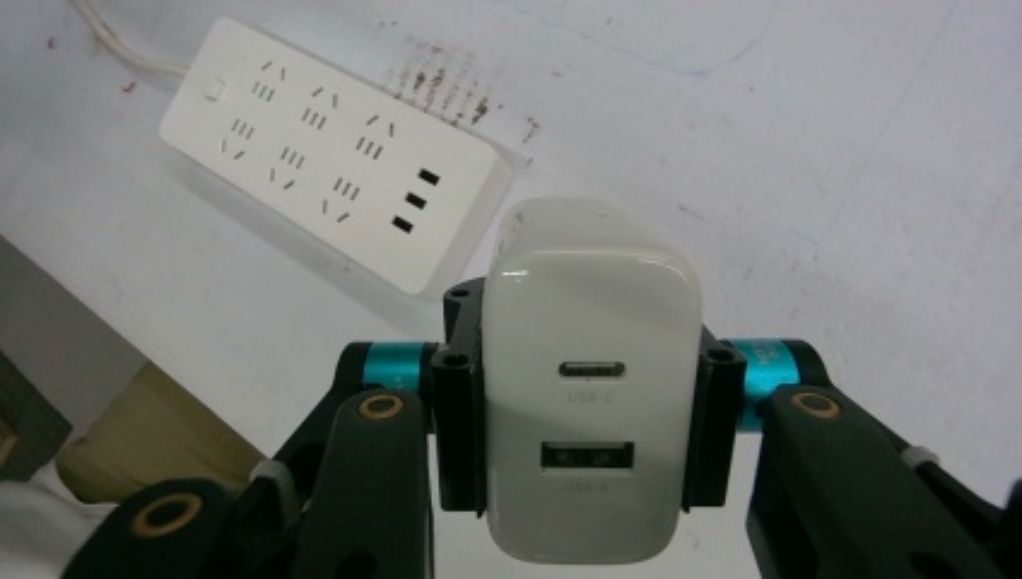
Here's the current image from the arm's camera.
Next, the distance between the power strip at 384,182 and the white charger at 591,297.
roughly 226 mm
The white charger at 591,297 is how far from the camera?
roughly 73 mm
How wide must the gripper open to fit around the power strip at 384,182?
roughly 85 mm
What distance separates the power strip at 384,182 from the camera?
roughly 277 mm
